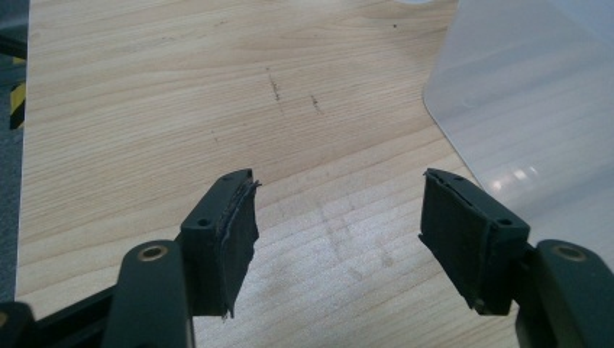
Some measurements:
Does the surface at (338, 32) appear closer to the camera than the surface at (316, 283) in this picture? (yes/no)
No
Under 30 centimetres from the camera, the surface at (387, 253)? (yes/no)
Yes
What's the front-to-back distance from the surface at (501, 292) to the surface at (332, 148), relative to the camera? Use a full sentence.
The front-to-back separation from the surface at (501, 292) back to the surface at (332, 148) is 10.7 centimetres.
